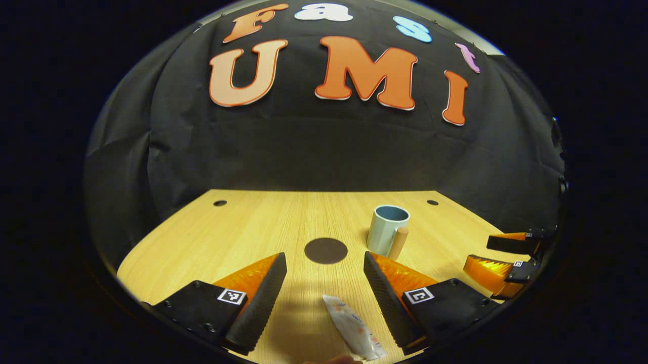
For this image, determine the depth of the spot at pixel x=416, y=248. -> Roughly 0.306 meters.
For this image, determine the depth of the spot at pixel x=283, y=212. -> Roughly 0.463 meters.
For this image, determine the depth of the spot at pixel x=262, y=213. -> Roughly 0.448 meters.
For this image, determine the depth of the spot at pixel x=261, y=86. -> Roughly 0.396 meters.
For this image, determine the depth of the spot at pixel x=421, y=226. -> Roughly 0.394 meters.
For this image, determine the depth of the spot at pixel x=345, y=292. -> Roughly 0.207 meters.
